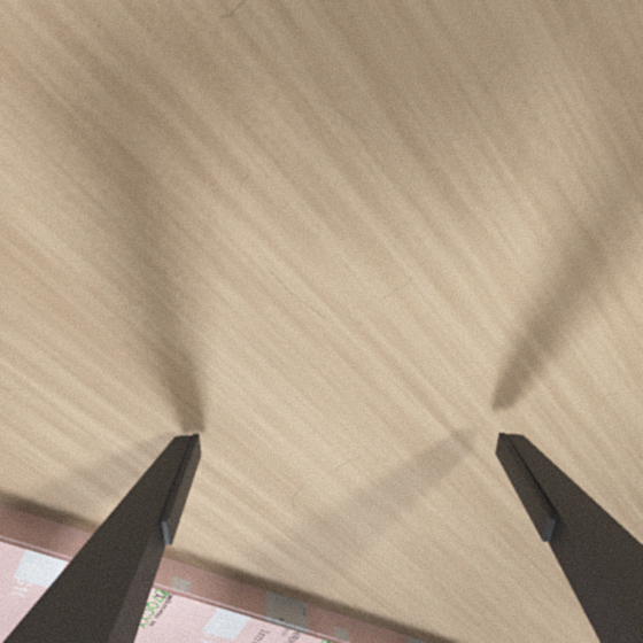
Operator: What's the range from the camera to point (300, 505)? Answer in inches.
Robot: It's 5.9 in away.
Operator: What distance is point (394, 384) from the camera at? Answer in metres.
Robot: Around 0.134 m.
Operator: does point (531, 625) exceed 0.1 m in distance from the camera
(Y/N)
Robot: Y
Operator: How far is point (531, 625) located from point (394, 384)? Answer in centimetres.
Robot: Roughly 12.4 cm in a straight line.
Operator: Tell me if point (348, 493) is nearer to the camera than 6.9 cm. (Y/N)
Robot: N
